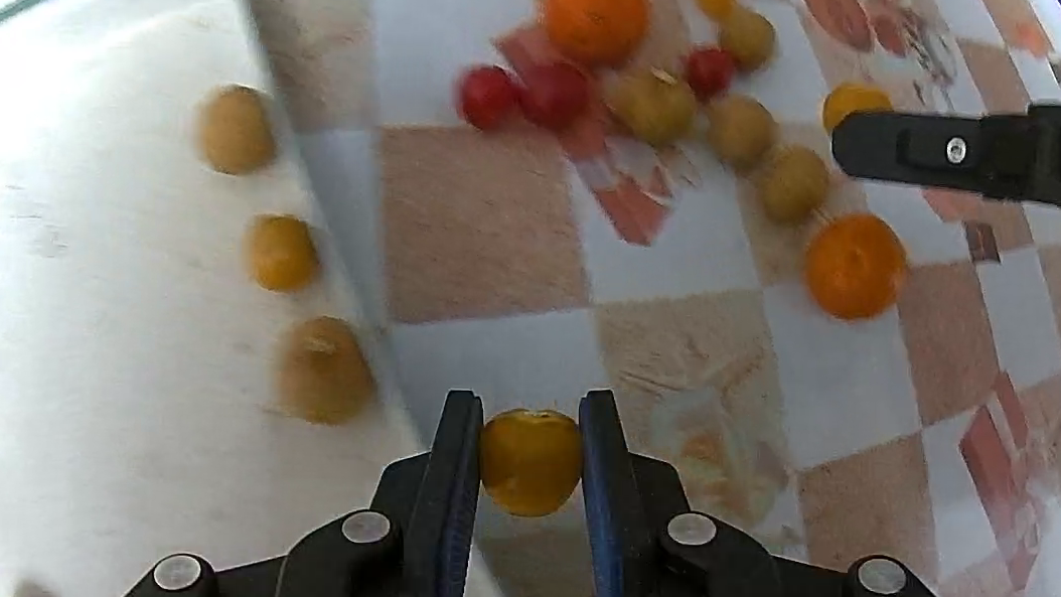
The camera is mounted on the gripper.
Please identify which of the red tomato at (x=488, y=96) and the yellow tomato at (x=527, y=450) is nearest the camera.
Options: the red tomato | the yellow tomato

the yellow tomato

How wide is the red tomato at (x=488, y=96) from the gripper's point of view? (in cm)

2.0 centimeters.

